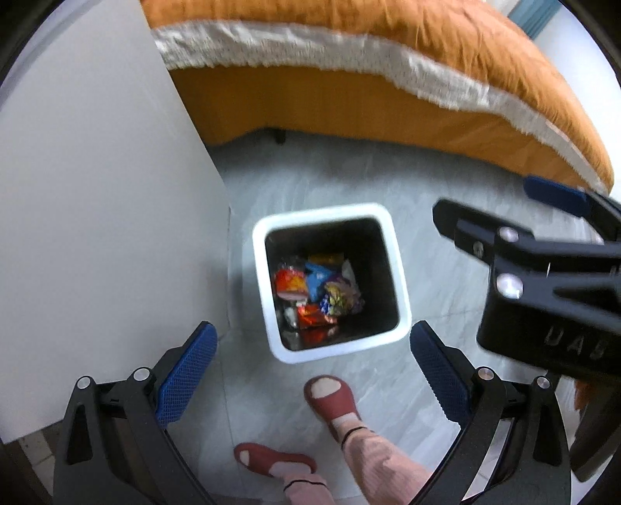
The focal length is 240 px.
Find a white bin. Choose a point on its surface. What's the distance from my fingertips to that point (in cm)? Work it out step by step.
Where the fingertips would meet: pixel (309, 322), depth ≈ 13.1 cm
White bin: pixel (361, 230), depth ≈ 41.3 cm
Forward = object depth − fingertip depth = 41.3 − 13.1 = 28.2 cm
Right of the fingertips ≈ 9.1 cm
Down from the fingertips ≈ -8.7 cm
Total distance = √(forward² + right² + down²) = √(28.2² + 9.1² + (-8.7)²) = 30.9 cm
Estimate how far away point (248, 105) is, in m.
0.424
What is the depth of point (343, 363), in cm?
58.8
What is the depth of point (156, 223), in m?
0.217
